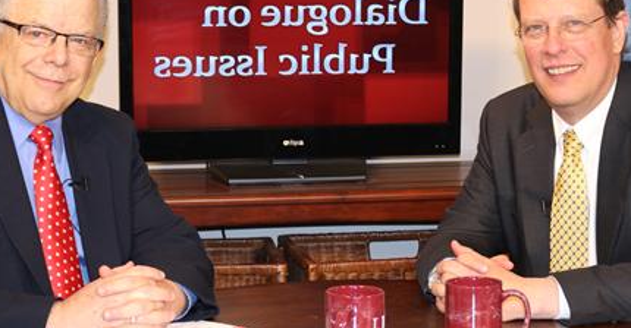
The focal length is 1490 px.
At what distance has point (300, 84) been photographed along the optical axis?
175 inches

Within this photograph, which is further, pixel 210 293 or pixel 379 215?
pixel 379 215

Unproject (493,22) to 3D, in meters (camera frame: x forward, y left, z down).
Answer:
(4.73, -0.57, -0.45)

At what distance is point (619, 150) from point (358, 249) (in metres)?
1.66

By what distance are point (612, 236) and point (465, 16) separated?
1944 millimetres

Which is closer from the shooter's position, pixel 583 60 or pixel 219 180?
pixel 583 60

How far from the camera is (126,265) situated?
2595 millimetres

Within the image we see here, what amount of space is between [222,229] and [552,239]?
185 cm

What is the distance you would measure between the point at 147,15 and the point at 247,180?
1.84ft

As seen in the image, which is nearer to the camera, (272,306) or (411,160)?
(272,306)

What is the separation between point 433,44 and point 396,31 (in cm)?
12

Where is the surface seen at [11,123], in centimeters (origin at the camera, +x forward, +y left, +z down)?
(272, 56, -7)

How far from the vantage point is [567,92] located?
2937mm

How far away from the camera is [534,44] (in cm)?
296

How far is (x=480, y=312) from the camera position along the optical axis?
2359 mm

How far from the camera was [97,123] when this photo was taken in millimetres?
2884

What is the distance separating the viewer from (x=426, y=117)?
14.9ft

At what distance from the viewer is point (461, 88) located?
4.60 m

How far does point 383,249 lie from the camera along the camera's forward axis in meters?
4.85

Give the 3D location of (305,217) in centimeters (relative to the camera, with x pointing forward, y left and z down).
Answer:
(424, 3, 15)

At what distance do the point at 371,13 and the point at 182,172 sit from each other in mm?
767
